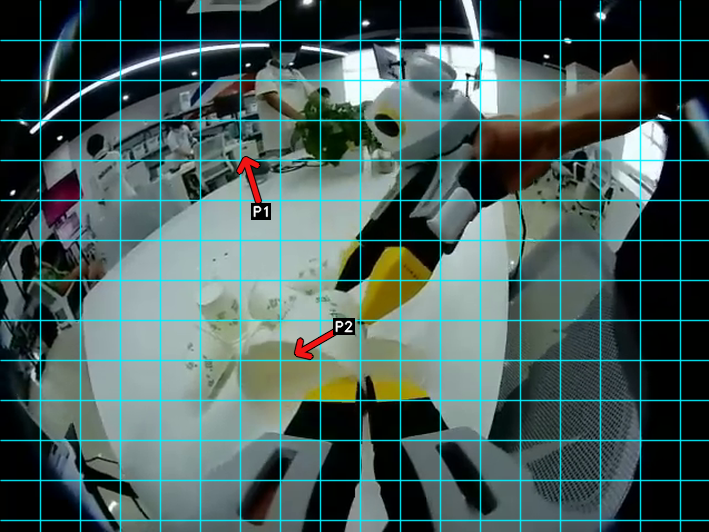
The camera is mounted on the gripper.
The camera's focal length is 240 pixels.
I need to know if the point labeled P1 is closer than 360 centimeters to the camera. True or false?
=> True.
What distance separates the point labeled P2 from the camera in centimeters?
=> Close to 9.8 centimeters.
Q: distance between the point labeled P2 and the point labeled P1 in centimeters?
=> approx 335.4 centimeters
